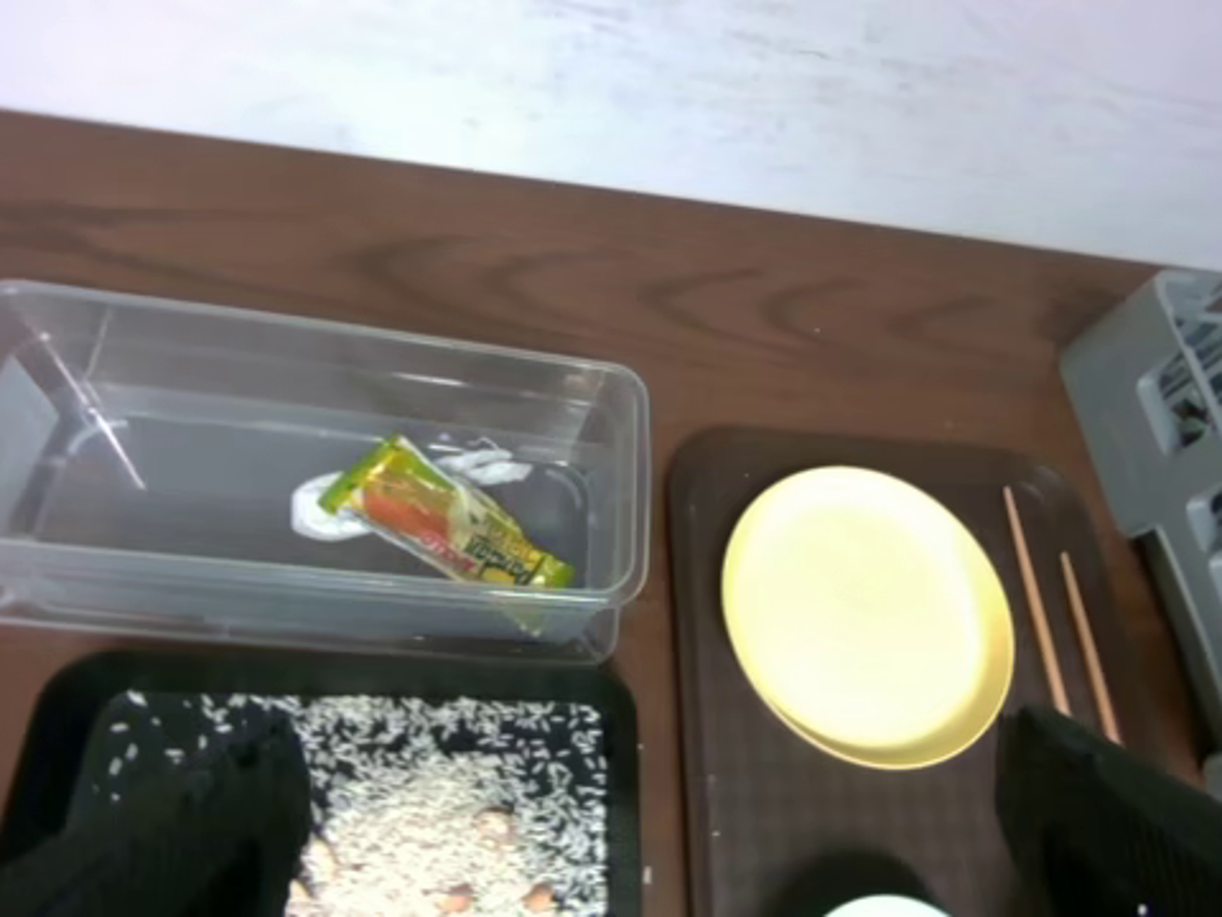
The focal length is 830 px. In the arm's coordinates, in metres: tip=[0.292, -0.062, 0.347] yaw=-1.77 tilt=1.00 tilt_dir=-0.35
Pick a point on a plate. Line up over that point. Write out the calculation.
Plate: pixel (871, 635)
Spot straight below the gripper: (458, 891)
Gap right in the picture ≈ 0.227 m
Gap up in the picture ≈ 0.142 m
Picture right, in the arm's axes = (cos(yaw), sin(yaw)) = (cos(-1.77), sin(-1.77)) = (-0.198, -0.980)
Picture up, in the arm's axes = (-sin(yaw), cos(yaw)) = (0.980, -0.198)
Move = gap right × picture right + gap up × picture up = 0.227 × (-0.198, -0.980) + 0.142 × (0.980, -0.198) = (0.094, -0.251) m
Goal = tip + move = (0.292, -0.062) + (0.094, -0.251) = (0.386, -0.313) m
Length of the move = √(0.094² + (-0.251)²) = 0.268 m
Already lined up (within 0.02 m)? 0.268 ≥ 0.02, so no
